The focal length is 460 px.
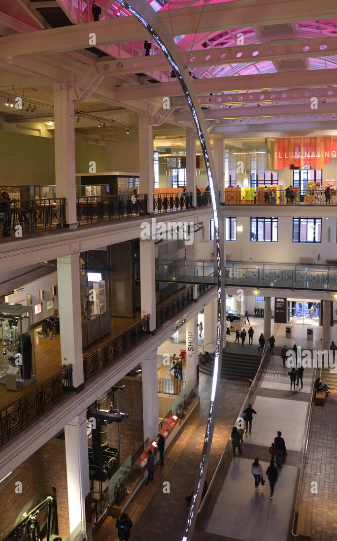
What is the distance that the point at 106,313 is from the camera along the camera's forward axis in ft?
51.7

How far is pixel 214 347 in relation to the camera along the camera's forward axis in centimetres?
2814

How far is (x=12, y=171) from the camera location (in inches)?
714

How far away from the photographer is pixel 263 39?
43.5 ft

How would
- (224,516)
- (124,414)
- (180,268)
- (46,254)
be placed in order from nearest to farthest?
(46,254), (224,516), (124,414), (180,268)

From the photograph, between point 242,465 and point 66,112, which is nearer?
point 66,112

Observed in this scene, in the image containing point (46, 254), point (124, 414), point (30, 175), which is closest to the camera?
point (46, 254)

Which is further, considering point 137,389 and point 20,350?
point 137,389

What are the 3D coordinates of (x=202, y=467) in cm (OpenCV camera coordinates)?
(41, 234, 556)

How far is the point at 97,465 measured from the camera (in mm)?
14182

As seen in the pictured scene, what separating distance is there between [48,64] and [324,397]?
1788 centimetres

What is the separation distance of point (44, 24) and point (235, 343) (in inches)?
870

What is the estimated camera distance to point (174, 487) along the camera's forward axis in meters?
14.6

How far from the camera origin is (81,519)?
12.1 meters

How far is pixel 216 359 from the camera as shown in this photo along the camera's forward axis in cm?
612

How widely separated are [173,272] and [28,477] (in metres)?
11.2

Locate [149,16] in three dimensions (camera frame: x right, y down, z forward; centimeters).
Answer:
(-16, -214, 382)

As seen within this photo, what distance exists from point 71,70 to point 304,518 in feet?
44.3

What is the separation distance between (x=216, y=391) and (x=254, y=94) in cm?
1284

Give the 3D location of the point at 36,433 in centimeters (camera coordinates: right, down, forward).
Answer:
(-279, 345, 989)

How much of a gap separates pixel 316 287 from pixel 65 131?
13.2 m

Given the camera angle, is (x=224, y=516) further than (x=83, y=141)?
No

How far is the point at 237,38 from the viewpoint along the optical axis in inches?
561
